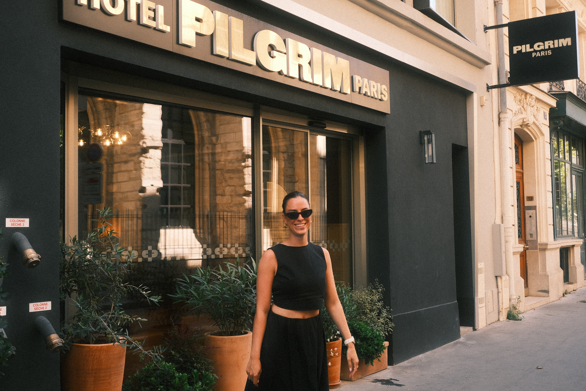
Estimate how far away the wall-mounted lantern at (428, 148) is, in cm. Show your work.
Edge pixels: (426, 130), (428, 163)
Physical size ≈ 39.3 cm
Size in the image = √((428 - 426)² + (163 - 130)²) = 33 px
Focal length ≈ 670 px
Depth = focal length × physical size / size in the image = 670 × 39.3 / 33 = 797.9 cm
